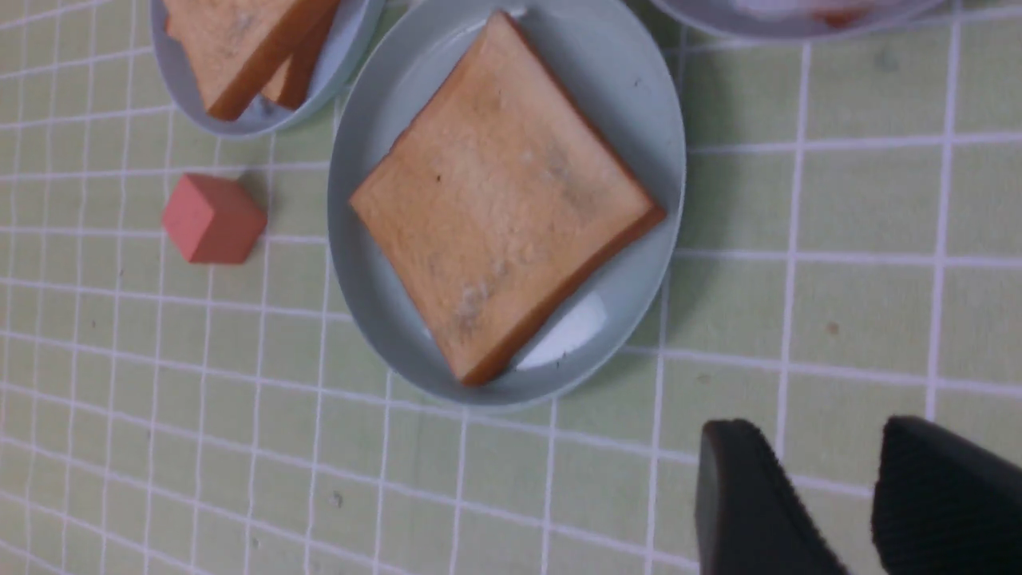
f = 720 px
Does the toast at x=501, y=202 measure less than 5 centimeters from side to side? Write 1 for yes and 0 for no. 0
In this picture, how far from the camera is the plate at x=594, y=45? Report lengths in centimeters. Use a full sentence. The plate at x=594, y=45 lies at roughly 31.0 centimeters from the camera.
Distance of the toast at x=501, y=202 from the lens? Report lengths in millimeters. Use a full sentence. Measured from the camera, the toast at x=501, y=202 is 316 millimeters away.
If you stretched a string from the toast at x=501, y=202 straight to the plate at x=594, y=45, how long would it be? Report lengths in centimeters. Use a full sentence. The actual distance between the toast at x=501, y=202 and the plate at x=594, y=45 is close to 7.7 centimeters.
